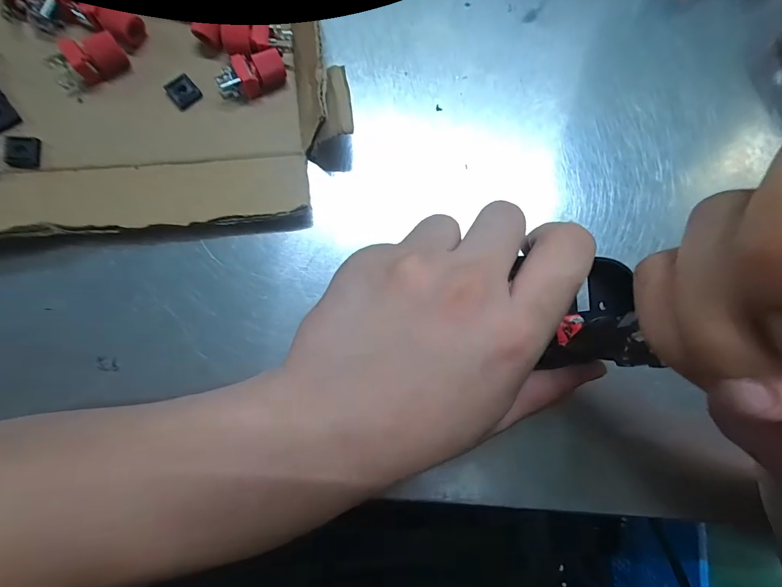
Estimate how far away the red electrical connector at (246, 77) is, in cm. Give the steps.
Endpoints: (216, 82), (286, 70)
Actual span ≈ 3.6 cm
Span in pixels = √((286 - 216)² + (82 - 70)²) = 71 px
Focal length ≈ 380 px
Distance from the camera = focal length × actual span / span in pixels = 380 × 3.6 / 71 = 19.3 cm
